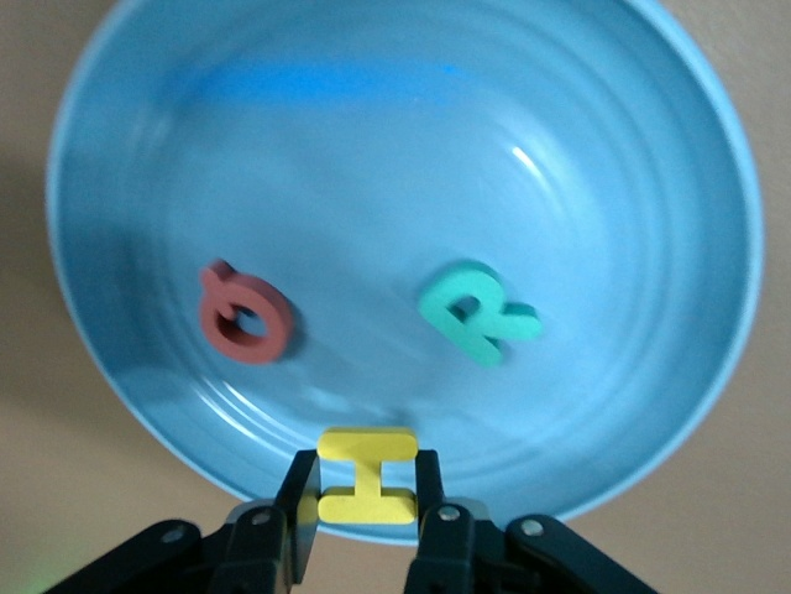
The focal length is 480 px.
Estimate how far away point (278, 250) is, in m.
0.152
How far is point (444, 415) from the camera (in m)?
0.175
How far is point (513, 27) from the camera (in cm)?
11.2
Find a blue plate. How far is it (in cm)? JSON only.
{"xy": [408, 149], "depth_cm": 13.3}
